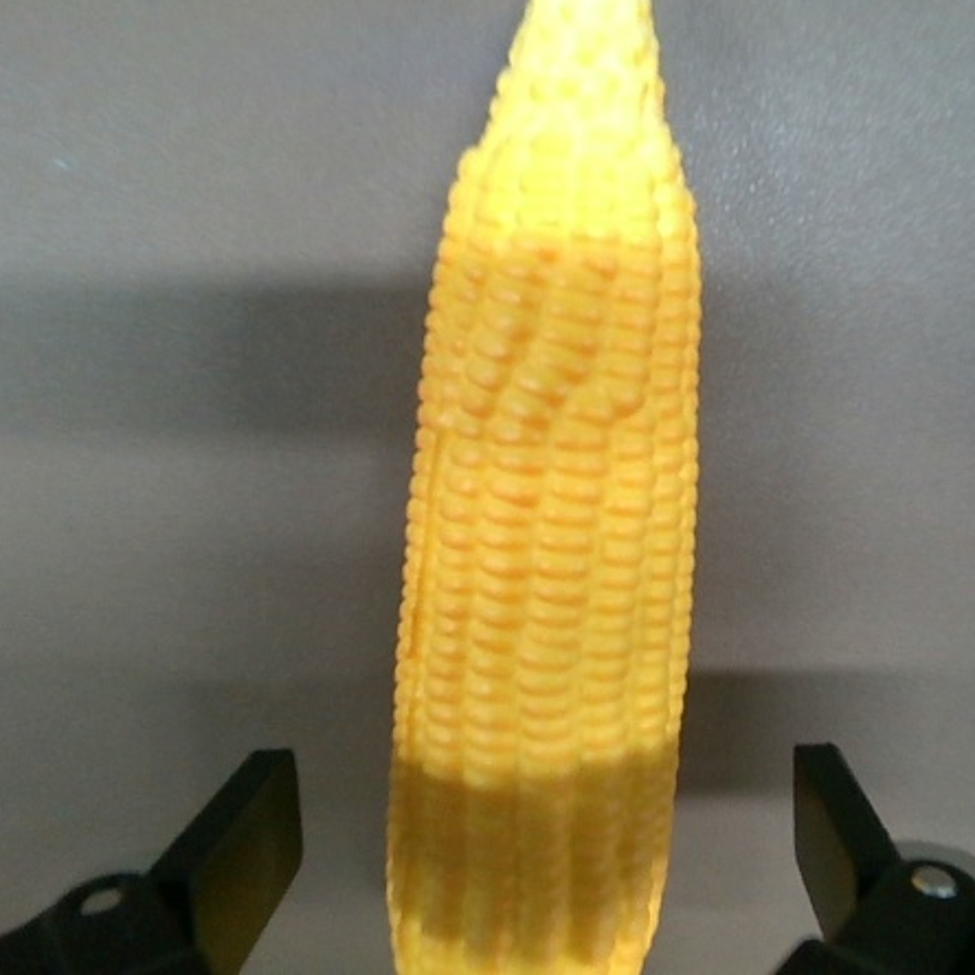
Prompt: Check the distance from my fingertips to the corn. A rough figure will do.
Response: 3 inches

